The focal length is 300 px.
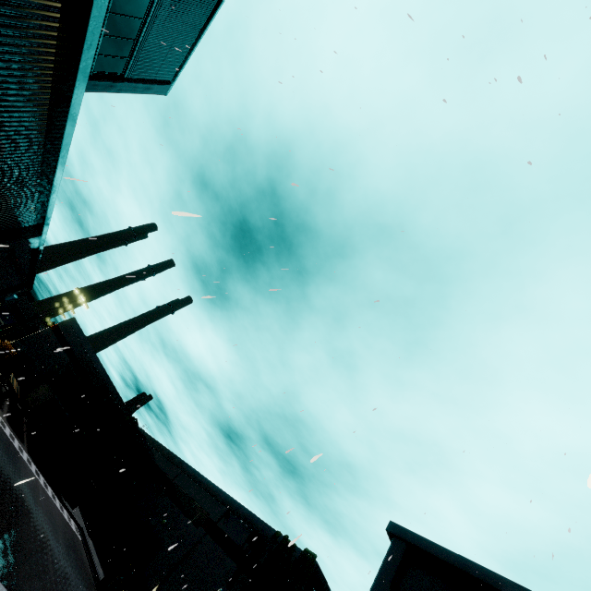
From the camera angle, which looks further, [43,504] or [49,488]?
[49,488]

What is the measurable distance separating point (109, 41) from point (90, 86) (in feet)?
8.61

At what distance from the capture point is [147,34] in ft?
41.8

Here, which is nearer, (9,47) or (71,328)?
(9,47)

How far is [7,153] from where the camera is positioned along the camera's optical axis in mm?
3215

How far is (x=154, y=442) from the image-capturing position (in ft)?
149

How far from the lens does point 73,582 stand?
1856 centimetres

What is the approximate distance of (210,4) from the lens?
12.5 meters

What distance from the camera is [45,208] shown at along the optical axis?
4.49 meters

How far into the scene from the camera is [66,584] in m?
17.3

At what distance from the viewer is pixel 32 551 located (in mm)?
15367

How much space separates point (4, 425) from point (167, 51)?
3306 cm

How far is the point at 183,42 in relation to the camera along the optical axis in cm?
1396

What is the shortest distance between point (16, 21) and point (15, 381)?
4690 centimetres

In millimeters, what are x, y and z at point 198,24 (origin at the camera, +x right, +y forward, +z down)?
(-4379, 13281, -12181)

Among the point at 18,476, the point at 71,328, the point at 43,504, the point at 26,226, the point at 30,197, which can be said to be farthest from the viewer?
the point at 71,328

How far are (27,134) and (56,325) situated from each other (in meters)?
56.6

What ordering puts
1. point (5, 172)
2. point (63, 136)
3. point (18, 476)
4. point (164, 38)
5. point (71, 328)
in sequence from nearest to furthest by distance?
1. point (63, 136)
2. point (5, 172)
3. point (164, 38)
4. point (18, 476)
5. point (71, 328)

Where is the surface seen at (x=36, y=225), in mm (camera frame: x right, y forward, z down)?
(-4855, 5539, -1307)

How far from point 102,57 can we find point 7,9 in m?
16.0

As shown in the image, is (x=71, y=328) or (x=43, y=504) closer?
(x=43, y=504)

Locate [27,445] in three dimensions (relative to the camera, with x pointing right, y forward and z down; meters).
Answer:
(-28.10, 30.95, 15.72)

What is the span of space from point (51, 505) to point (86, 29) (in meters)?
36.0
